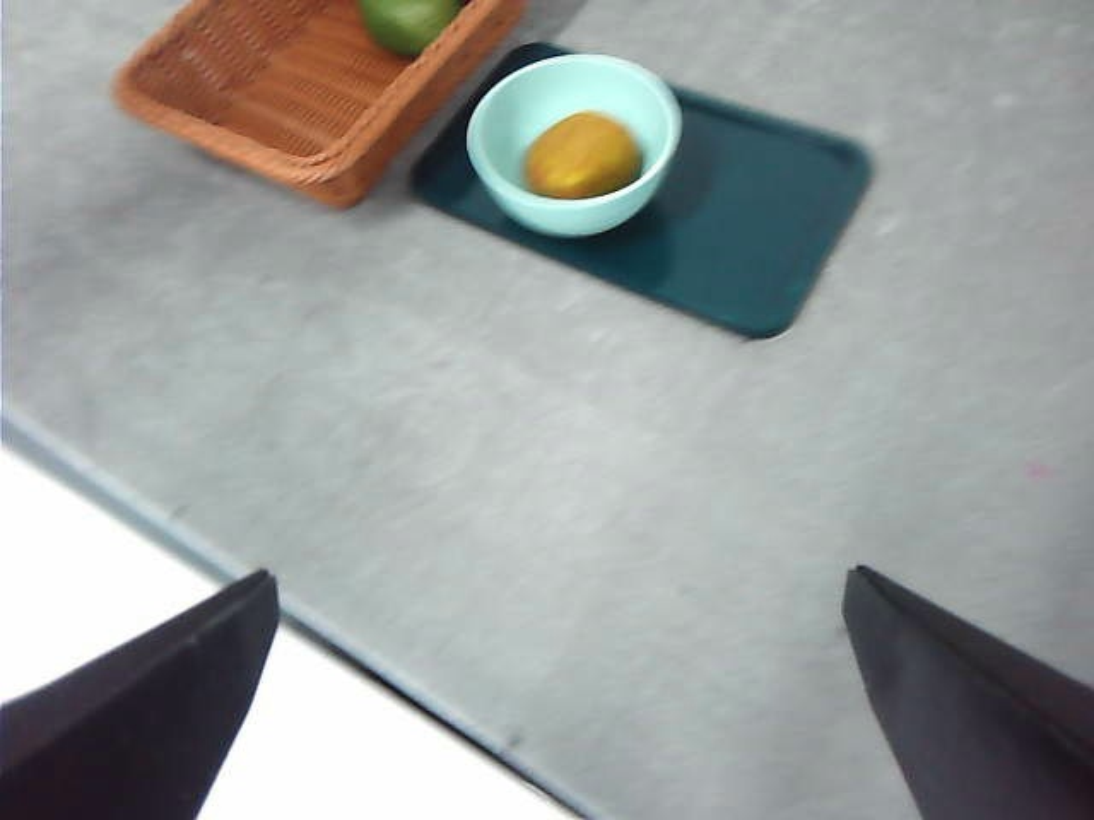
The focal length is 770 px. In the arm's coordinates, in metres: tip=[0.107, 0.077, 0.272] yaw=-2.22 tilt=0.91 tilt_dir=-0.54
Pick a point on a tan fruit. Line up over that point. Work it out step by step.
Tan fruit: at (582, 154)
Going straight down, the gripper lands at: (639, 767)
Offset right in the picture ≈ -0.015 m
Offset up in the picture ≈ 0.321 m
Picture right, in the arm's axes = (cos(yaw), sin(yaw)) = (cos(-2.22), sin(-2.22)) = (-0.605, -0.797)
Picture up, in the arm's axes = (-sin(yaw), cos(yaw)) = (0.797, -0.605)
Move = offset right · picture right + offset up · picture up = -0.015 · (-0.605, -0.797) + 0.321 · (0.797, -0.605) = (0.265, -0.182) m
Target = tip + move = (0.107, 0.077) + (0.265, -0.182) = (0.372, -0.105) m
Distance to move = √(0.265² + (-0.182)²) = 0.321 m
Lined up already (within 0.02 m)? 0.321 ≥ 0.02, so no
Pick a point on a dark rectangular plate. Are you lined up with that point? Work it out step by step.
Dark rectangular plate: at (761, 205)
Going straight down, the gripper lands at: (639, 767)
Offset right in the picture ≈ 0.091 m
Offset up in the picture ≈ 0.314 m
Picture right, in the arm's axes = (cos(yaw), sin(yaw)) = (cos(-2.22), sin(-2.22)) = (-0.605, -0.797)
Picture up, in the arm's axes = (-sin(yaw), cos(yaw)) = (0.797, -0.605)
Move = offset right · picture right + offset up · picture up = 0.091 · (-0.605, -0.797) + 0.314 · (0.797, -0.605) = (0.195, -0.262) m
Target = tip + move = (0.107, 0.077) + (0.195, -0.262) = (0.302, -0.185) m
Distance to move = √(0.195² + (-0.262)²) = 0.327 m
Lined up (within 0.02 m)? 0.327 ≥ 0.02, so no
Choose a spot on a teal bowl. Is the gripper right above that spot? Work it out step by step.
Teal bowl: at (573, 221)
Going straight down, the gripper lands at: (639, 767)
Offset right in the picture ≈ -0.023 m
Offset up in the picture ≈ 0.283 m
Picture right, in the arm's axes = (cos(yaw), sin(yaw)) = (cos(-2.22), sin(-2.22)) = (-0.605, -0.797)
Picture up, in the arm's axes = (-sin(yaw), cos(yaw)) = (0.797, -0.605)
Move = offset right · picture right + offset up · picture up = -0.023 · (-0.605, -0.797) + 0.283 · (0.797, -0.605) = (0.239, -0.153) m
Target = tip + move = (0.107, 0.077) + (0.239, -0.153) = (0.346, -0.076) m
Distance to move = √(0.239² + (-0.153)²) = 0.284 m
Lined up (within 0.02 m)? 0.284 ≥ 0.02, so no
